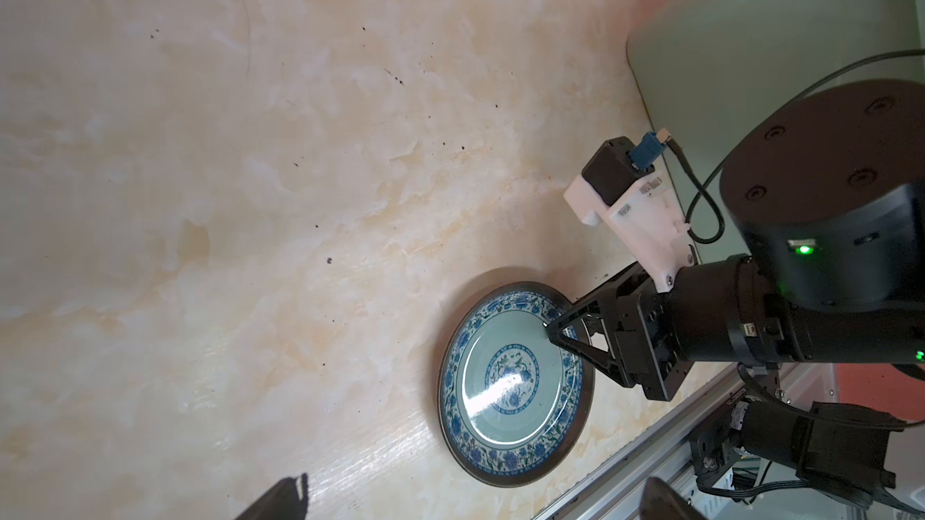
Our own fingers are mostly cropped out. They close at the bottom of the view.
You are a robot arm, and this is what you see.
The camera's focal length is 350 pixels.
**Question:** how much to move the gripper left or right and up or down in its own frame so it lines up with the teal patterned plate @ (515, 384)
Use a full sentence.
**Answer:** Aligning the claw with the teal patterned plate @ (515, 384) in the tool frame takes 0.036 meters right and 0.105 meters down.

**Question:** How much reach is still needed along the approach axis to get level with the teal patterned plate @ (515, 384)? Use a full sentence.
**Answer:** Ignoring sideways offset, the teal patterned plate @ (515, 384) is ahead of the fingertips along the gripper's axis by 0.165 meters.

